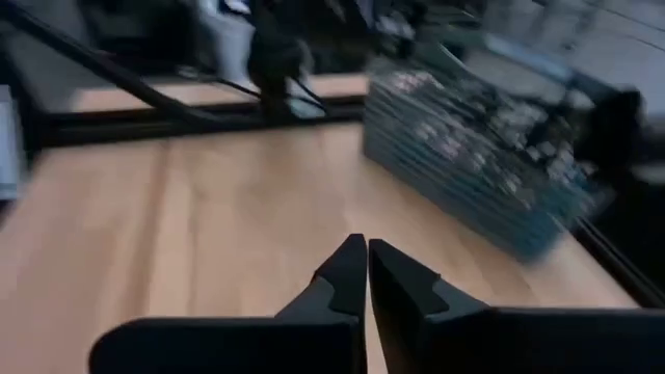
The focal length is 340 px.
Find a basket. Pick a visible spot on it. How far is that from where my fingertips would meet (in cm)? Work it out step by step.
Where the fingertips would meet: pixel (367, 246), depth ≈ 10.9 cm
Basket: pixel (517, 201), depth ≈ 38.3 cm
Forward = object depth − fingertip depth = 38.3 − 10.9 = 27.4 cm
Right of the fingertips ≈ 19.9 cm
Down from the fingertips ≈ -0.5 cm
Distance = √(forward² + right² + down²) = √(27.4² + 19.9² + (-0.5)²) = 33.9 cm
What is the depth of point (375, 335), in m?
0.34
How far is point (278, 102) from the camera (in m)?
0.56
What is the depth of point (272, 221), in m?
0.44
